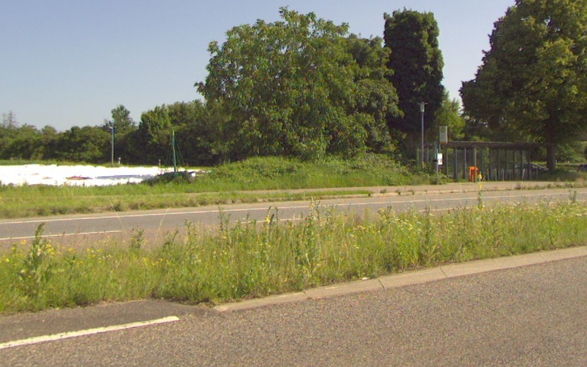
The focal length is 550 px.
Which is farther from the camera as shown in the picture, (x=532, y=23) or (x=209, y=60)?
(x=532, y=23)

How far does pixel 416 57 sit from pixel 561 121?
39.6 feet

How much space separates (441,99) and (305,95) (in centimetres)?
2118

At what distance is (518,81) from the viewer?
42.4 m

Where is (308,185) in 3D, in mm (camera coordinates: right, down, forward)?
(604, 67, 24018)

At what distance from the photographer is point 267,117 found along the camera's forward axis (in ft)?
102

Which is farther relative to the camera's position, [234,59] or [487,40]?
[487,40]

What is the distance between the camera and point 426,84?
142 ft

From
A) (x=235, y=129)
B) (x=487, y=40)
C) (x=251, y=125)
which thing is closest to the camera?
(x=251, y=125)

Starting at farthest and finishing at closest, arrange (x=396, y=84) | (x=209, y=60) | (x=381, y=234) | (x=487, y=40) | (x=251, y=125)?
(x=487, y=40) → (x=396, y=84) → (x=209, y=60) → (x=251, y=125) → (x=381, y=234)

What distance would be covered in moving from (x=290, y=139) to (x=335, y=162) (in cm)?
281

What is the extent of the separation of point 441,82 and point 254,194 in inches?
1433

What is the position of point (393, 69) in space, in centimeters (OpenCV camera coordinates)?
(842, -932, 4750)

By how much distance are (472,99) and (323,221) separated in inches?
1487

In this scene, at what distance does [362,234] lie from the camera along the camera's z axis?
7.43 metres

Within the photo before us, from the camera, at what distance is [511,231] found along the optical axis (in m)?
8.42

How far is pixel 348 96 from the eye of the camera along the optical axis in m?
36.9

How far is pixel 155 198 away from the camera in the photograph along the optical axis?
1825 centimetres

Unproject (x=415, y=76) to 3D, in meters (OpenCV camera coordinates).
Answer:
(9.35, -7.97, 43.43)

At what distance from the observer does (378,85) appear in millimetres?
39510

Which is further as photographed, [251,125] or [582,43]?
[582,43]

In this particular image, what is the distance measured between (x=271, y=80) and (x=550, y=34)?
21.8m

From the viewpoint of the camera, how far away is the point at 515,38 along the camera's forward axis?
41833mm
